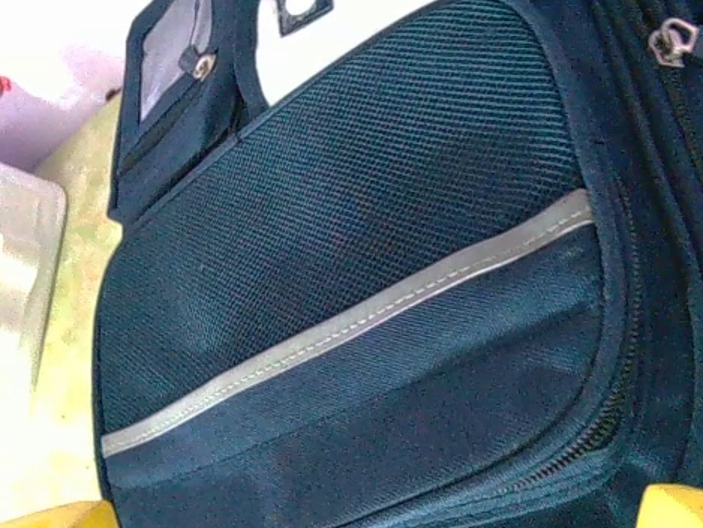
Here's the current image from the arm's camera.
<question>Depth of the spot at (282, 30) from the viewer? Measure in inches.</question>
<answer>~9.8 inches</answer>
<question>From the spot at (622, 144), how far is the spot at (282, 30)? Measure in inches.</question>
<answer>~5.9 inches</answer>
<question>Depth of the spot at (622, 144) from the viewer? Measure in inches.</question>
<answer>~6.5 inches</answer>
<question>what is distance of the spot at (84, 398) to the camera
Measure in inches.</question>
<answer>~18.2 inches</answer>
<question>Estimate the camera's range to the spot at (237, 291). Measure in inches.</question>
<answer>~8.8 inches</answer>
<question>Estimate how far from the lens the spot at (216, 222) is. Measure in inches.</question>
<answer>~9.5 inches</answer>
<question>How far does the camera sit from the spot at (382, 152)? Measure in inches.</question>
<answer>~7.7 inches</answer>
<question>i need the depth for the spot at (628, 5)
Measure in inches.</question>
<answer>~7.2 inches</answer>
